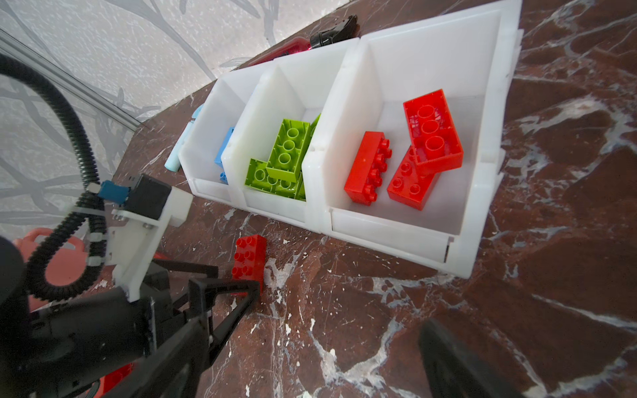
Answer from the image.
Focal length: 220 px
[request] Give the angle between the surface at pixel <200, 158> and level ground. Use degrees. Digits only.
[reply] 86
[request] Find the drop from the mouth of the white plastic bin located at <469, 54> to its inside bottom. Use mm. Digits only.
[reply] 76
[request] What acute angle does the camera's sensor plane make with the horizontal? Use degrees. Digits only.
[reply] 37
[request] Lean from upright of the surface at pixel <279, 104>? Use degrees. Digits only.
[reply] 2
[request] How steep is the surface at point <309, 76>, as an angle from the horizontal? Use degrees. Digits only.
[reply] 89
